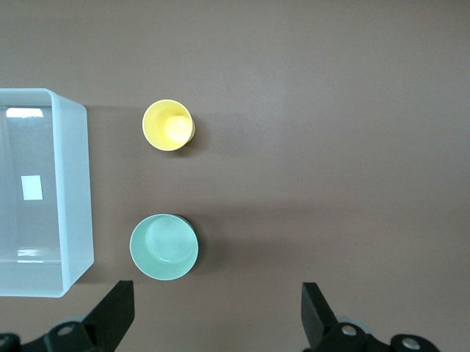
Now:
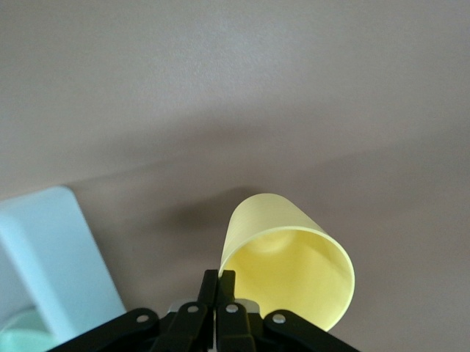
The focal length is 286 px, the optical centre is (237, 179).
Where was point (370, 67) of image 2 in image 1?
[253, 81]
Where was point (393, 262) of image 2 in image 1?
[254, 205]
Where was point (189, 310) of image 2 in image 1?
on the gripper
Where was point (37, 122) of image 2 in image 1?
[78, 63]
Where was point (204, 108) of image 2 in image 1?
[162, 79]
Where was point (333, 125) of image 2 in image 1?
[228, 106]
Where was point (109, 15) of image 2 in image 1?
[129, 23]
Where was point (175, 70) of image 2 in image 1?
[153, 56]
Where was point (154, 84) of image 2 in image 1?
[140, 60]
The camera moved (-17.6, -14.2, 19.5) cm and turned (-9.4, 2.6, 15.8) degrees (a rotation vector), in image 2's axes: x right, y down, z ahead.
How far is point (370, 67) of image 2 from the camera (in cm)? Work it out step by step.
Match in image 1: (253, 81)
Lens distortion: small
With the camera's turn undone = (253, 81) rotated by (9.4, -2.6, -15.8) degrees = (205, 27)
Shift in x = 205 − 370 = -165 px
Pixels from centre = 205 − 237 = -32 px
Depth = (focal length × move right − pixels from centre × move ahead) / shift = (286 × (-17.6) − (-32) × 19.5) / (-165) = (-5033.6 − (-624)) / (-165) = -4409.6 / (-165) = 26.7 cm
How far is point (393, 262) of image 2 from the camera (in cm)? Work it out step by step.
Match in image 1: (254, 205)
Lens distortion: small
With the camera's turn undone = (254, 205) rotated by (9.4, -2.6, -15.8) degrees = (241, 155)
Shift in x = 241 − 393 = -152 px
Pixels from centre = 241 − 237 = 4 px
Depth = (focal length × move right − pixels from centre × move ahead) / shift = (286 × (-17.6) − 4 × 19.5) / (-152) = (-5033.6 − 78) / (-152) = -5111.6 / (-152) = 33.6 cm
